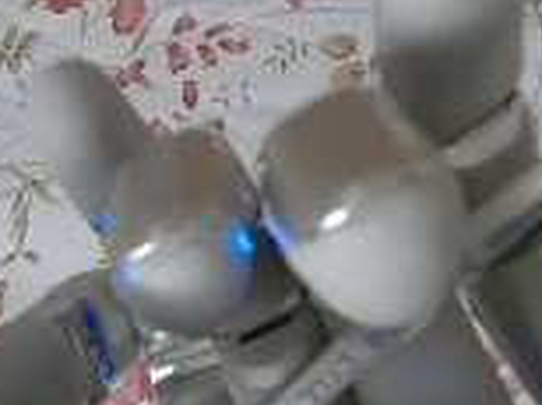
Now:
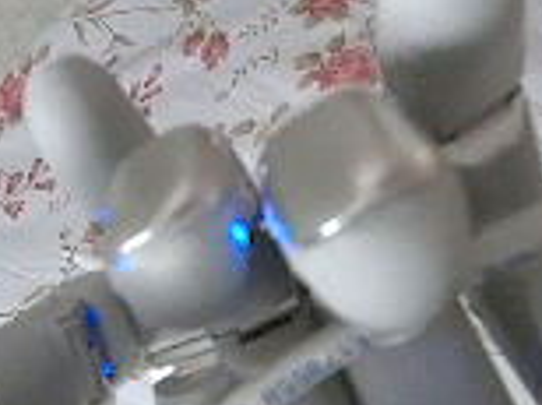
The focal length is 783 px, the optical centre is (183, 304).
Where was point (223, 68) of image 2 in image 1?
out of view
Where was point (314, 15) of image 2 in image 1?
out of view
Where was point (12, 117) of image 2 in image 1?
out of view
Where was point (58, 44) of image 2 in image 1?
out of view
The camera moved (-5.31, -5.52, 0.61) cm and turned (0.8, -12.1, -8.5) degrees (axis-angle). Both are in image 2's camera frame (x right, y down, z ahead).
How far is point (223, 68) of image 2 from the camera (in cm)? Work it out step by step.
In image 1: out of view, so can't triangulate
Estimated depth ≈ 70.5 cm
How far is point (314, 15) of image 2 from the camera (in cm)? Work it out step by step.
In image 1: out of view, so can't triangulate
Estimated depth ≈ 68.4 cm
